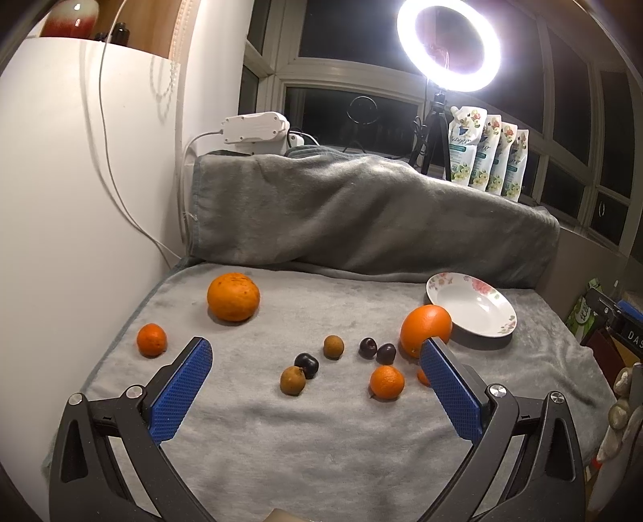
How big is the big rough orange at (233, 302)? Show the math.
Real span ~ 6.8 cm
Opposite edges: (233, 272), (233, 323)
Span in pixels = 323 - 272 = 51 px
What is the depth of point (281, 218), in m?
0.40
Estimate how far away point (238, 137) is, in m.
0.38
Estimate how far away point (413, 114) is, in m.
0.97
